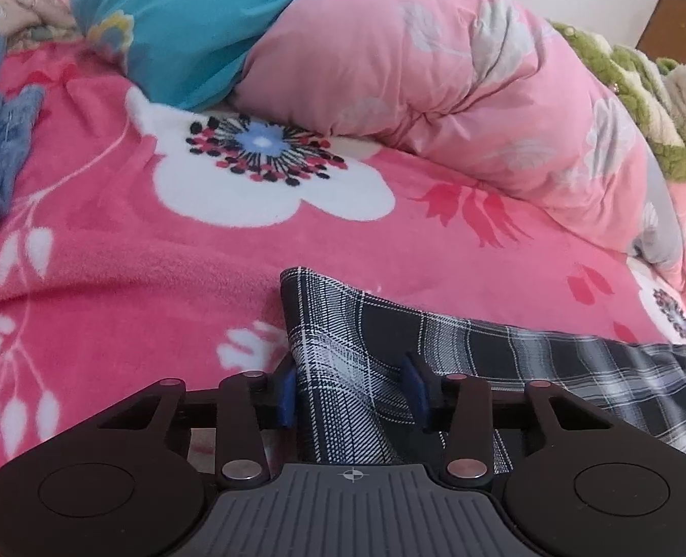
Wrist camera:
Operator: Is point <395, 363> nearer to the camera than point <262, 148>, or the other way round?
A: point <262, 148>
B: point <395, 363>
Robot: B
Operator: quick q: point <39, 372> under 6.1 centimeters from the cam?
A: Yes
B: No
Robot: B
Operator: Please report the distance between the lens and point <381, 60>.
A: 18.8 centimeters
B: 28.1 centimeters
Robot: B
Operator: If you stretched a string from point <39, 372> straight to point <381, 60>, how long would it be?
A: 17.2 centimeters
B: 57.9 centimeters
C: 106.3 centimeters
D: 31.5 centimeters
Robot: D
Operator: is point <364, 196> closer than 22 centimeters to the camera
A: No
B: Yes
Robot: A
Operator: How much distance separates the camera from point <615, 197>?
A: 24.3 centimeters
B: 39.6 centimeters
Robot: B
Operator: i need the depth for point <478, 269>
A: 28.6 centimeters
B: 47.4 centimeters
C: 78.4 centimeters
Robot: A
